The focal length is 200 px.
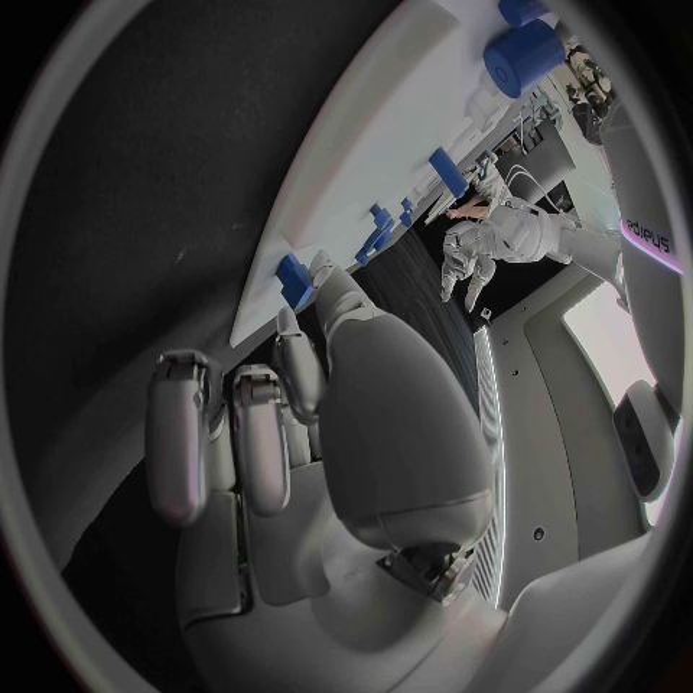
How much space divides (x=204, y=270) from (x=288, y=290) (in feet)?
0.195

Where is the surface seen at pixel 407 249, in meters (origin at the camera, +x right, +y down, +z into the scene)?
(0.675, -0.775, 1.803)

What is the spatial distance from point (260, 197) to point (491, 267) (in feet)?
1.325

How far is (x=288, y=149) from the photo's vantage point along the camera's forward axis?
0.064 m

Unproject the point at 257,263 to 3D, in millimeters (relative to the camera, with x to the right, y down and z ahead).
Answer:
(-50, -39, 107)

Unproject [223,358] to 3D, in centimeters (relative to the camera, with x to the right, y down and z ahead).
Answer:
(-12.7, 1.2, 18.8)

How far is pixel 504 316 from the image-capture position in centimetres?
233.2

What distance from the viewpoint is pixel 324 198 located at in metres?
0.078

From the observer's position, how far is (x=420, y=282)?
168.2 cm

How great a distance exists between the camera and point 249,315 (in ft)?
0.500

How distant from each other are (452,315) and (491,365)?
74.9 cm

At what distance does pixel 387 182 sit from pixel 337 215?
0.049 meters

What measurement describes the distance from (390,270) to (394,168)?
1284mm

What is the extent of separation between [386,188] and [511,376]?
2.387 metres

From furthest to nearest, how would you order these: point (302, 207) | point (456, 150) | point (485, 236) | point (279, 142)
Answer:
1. point (485, 236)
2. point (456, 150)
3. point (302, 207)
4. point (279, 142)

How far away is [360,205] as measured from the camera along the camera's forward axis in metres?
0.121

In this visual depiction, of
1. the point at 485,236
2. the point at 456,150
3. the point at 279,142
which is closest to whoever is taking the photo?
the point at 279,142

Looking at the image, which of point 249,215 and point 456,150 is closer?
point 249,215

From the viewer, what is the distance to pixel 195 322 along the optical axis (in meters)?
0.102

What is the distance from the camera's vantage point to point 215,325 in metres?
0.128

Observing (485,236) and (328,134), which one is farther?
(485,236)

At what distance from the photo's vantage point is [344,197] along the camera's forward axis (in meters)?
0.092

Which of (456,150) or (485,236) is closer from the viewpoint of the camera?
(456,150)
